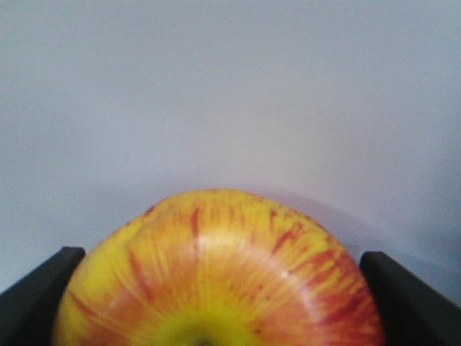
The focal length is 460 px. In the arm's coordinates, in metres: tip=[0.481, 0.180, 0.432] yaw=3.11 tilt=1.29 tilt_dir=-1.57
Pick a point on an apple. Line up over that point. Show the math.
Apple: pixel (216, 303)
Spot straight below the gripper: (226, 284)
Offset right in the picture ≈ 0.000 m
Offset up in the picture ≈ -0.022 m
Picture right, in the arm's axes = (cos(yaw), sin(yaw)) = (cos(3.11), sin(3.11)) = (-1.000, 0.032)
Picture up, in the arm's axes = (-sin(yaw), cos(yaw)) = (-0.032, -1.000)
Move = offset right * picture right + offset up * picture up = 0.000 * (-1.000, 0.032) + (-0.022) * (-0.032, -1.000) = (0.001, 0.022) m
Target = tip + move = (0.481, 0.180) + (0.001, 0.022) = (0.482, 0.202) m
Length of the move = sqrt(0.001^2 + 0.022^2) = 0.022 m
Already lined up (within 0.02 m)? 0.022 >= 0.02, so no
